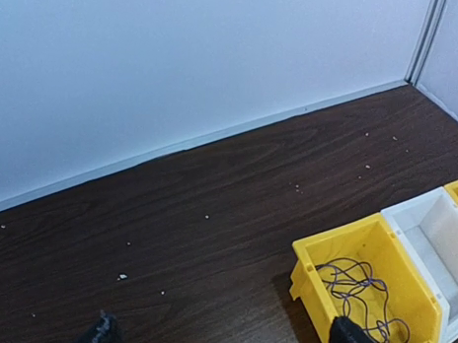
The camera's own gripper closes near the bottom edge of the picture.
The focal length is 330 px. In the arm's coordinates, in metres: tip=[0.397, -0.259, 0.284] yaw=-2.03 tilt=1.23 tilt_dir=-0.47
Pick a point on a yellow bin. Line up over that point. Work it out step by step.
Yellow bin: pixel (367, 240)
Spot straight below the gripper: below the image
Error right in the image ≈ 0.177 m
Error up in the image ≈ 0.175 m
Image right, in the arm's axes = (cos(yaw), sin(yaw)) = (cos(-2.03), sin(-2.03)) = (-0.443, -0.896)
Image up, in the arm's axes = (-sin(yaw), cos(yaw)) = (0.896, -0.443)
Move = error right · image right + error up · image up = 0.177 · (-0.443, -0.896) + 0.175 · (0.896, -0.443) = (0.078, -0.236) m
New position = tip + move = (0.397, -0.259) + (0.078, -0.236) = (0.475, -0.495) m
Length of the move = √(0.078² + (-0.236)²) = 0.249 m
Already lined up (within 0.02 m)? 0.249 ≥ 0.02, so no
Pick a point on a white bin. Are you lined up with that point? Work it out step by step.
White bin: pixel (455, 262)
Spot straight below the gripper: below the image
Error right in the image ≈ 0.318 m
Error up in the image ≈ 0.140 m
Image right, in the arm's axes = (cos(yaw), sin(yaw)) = (cos(-2.03), sin(-2.03)) = (-0.443, -0.896)
Image up, in the arm's axes = (-sin(yaw), cos(yaw)) = (0.896, -0.443)
Move = error right · image right + error up · image up = 0.318 · (-0.443, -0.896) + 0.140 · (0.896, -0.443) = (-0.015, -0.347) m
New position = tip + move = (0.397, -0.259) + (-0.015, -0.347) = (0.382, -0.606) m
Length of the move = √((-0.015)² + (-0.347)²) = 0.347 m
Lined up (within 0.02 m)? 0.347 ≥ 0.02, so no
